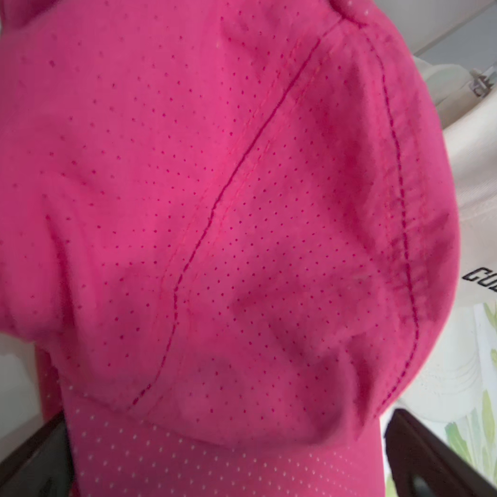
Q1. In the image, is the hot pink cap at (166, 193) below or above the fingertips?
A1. above

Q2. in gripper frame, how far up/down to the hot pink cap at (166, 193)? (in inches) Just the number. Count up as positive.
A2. 2.5

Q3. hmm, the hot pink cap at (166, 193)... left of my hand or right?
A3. left

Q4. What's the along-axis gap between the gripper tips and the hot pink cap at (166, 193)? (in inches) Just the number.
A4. 0.6

